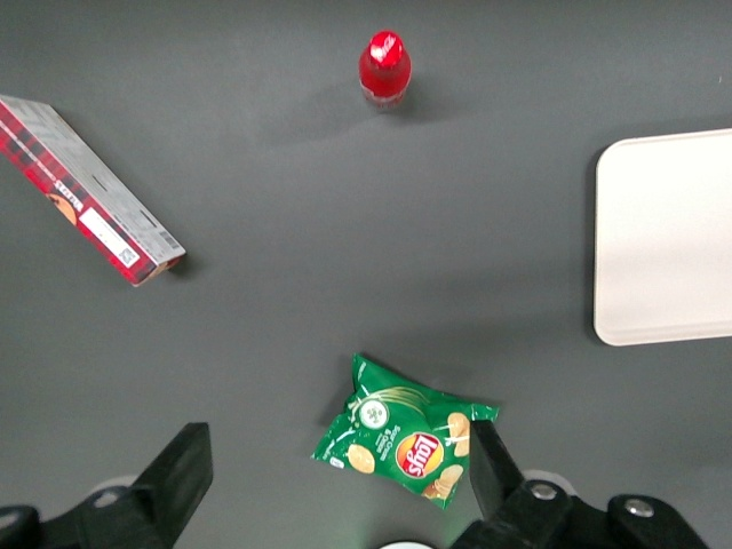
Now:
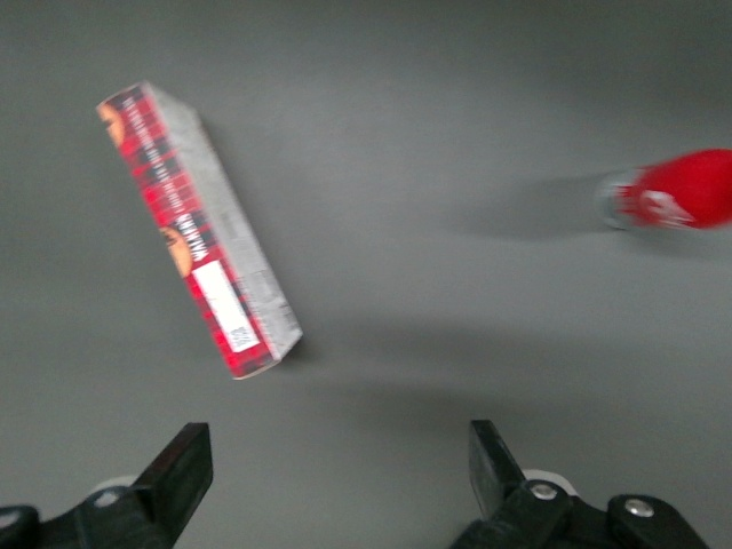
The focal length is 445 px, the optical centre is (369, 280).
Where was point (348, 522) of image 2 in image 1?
[262, 376]
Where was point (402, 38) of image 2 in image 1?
[184, 7]
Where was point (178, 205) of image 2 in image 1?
[51, 175]
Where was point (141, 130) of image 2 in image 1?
[5, 128]
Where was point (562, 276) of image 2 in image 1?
[354, 157]
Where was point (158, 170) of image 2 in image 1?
[29, 154]
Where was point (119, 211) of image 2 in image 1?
[21, 196]
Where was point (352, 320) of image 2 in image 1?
[218, 231]
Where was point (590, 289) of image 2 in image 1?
[377, 162]
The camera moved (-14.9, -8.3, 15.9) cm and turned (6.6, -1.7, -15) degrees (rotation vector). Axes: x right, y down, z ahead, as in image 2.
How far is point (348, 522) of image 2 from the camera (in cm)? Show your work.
Same point in image 1: (262, 376)
Lens distortion: small
Without the rotation = (262, 376) rotated by (-6.6, 1.7, 15) degrees = (245, 399)
Parallax in y = 399 - 522 = -123 px
Pixels from centre = 399 - 280 = 119 px
Depth = (focal length * move down - pixels from centre * move ahead) / parallax = (445 * (-8.3) - 119 * 15.9) / (-123) = (-3693.5 - 1892.1) / (-123) = -5585.6 / (-123) = 45.4 cm
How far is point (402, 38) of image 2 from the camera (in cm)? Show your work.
Same point in image 1: (184, 7)
Lens distortion: small
Without the rotation = (184, 7) rotated by (-6.6, 1.7, 15) degrees = (275, 42)
Parallax in x = 275 - 402 = -127 px
Pixels from centre = 275 - 369 = -94 px
Depth = (focal length * move right - pixels from centre * move ahead) / parallax = (445 * (-14.9) - (-94) * 15.9) / (-127) = (-6630.5 - (-1494.6)) / (-127) = -5135.9 / (-127) = 40.4 cm
